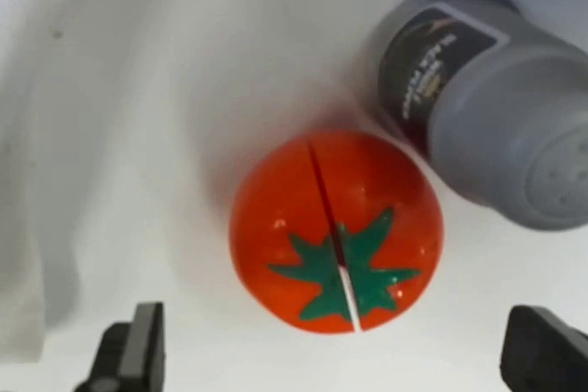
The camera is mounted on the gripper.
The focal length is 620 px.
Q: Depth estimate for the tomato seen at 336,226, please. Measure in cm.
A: About 16.0 centimeters
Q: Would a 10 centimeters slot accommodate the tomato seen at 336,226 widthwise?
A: Yes
